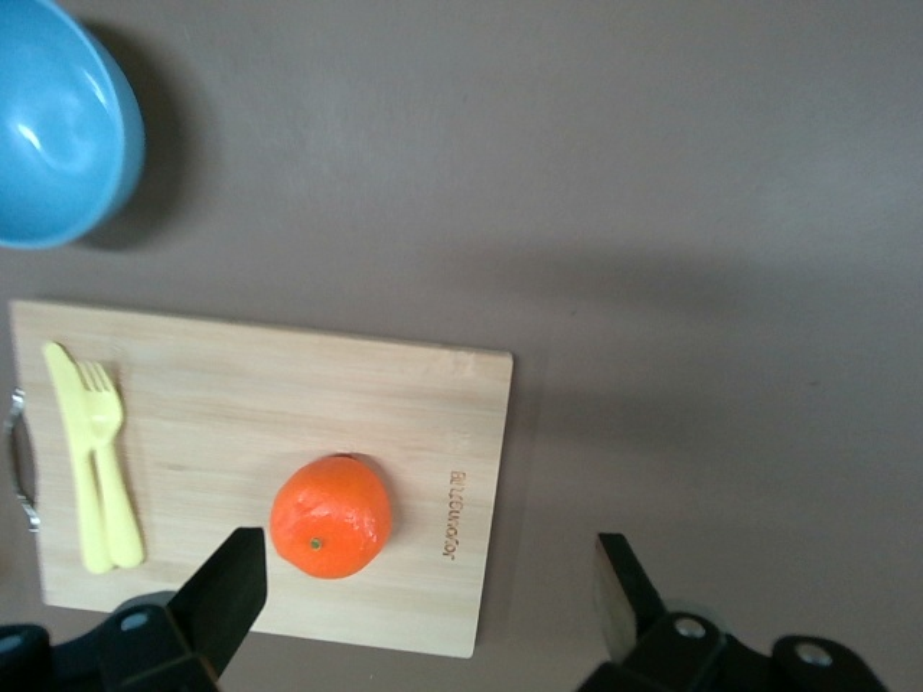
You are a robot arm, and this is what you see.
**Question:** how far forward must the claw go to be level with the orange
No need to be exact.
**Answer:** 17 cm

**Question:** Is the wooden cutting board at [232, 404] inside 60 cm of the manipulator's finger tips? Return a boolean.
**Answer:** True

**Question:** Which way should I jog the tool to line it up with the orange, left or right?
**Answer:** Left

